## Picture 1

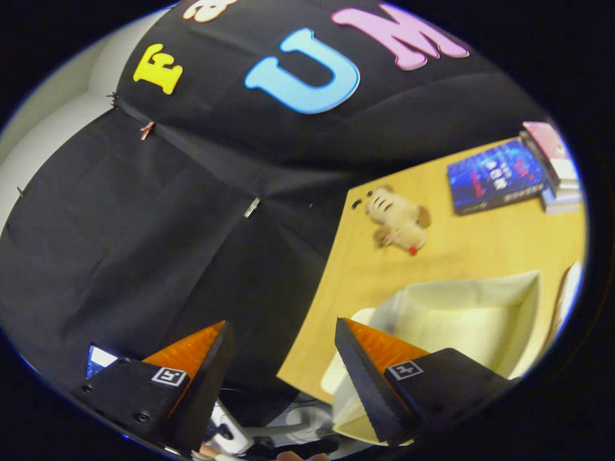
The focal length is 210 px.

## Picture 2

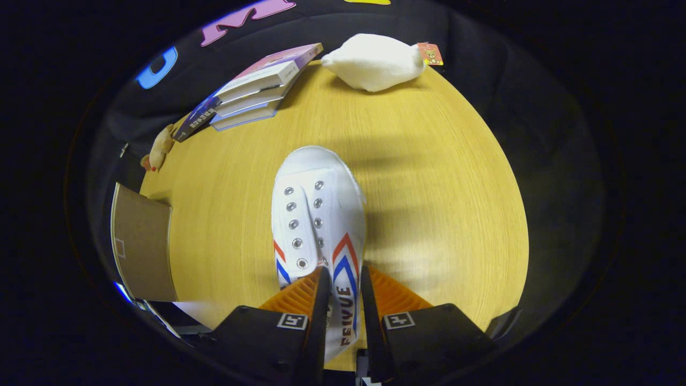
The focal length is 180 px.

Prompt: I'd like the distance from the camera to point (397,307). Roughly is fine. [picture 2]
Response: 79 millimeters

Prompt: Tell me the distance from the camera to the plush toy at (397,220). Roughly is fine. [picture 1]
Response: 481 millimeters

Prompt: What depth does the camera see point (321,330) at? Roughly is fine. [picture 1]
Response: 505 millimeters

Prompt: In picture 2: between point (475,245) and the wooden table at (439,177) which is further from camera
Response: the wooden table at (439,177)

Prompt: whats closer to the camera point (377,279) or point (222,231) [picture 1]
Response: point (377,279)

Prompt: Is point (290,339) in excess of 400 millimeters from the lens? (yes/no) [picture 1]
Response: yes

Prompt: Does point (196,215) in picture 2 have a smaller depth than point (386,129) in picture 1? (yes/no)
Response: yes

